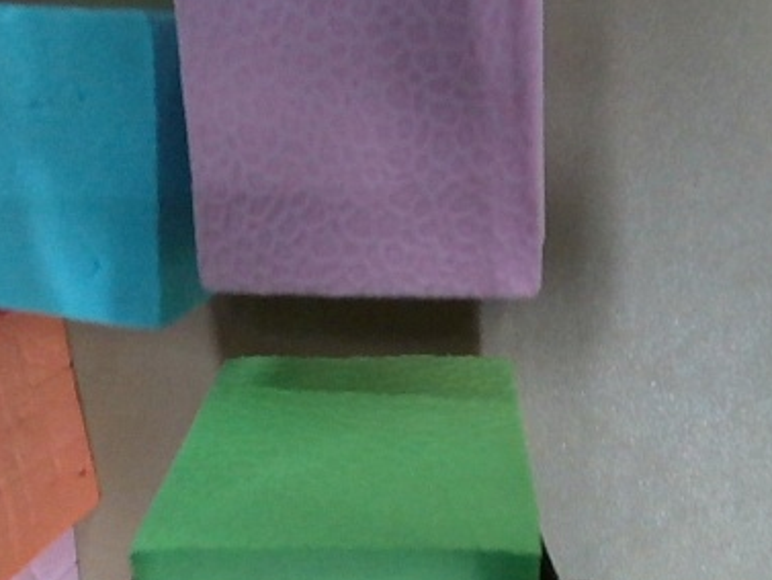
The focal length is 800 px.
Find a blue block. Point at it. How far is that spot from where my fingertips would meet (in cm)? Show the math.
Where the fingertips would meet: at (358, 537), depth ≈ 16.4 cm
Blue block: at (25, 134), depth ≈ 14.2 cm
Forward = object depth − fingertip depth = 14.2 − 16.4 = -2.2 cm
Right of the fingertips ≈ -5.9 cm
Down from the fingertips ≈ -8.0 cm
Straight-line distance = √(forward² + right² + down²) = √((-2.2)² + (-5.9)² + (-8.0)²) = 10.2 cm
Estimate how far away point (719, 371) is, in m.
0.193
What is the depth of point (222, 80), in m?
0.132
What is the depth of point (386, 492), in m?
0.123
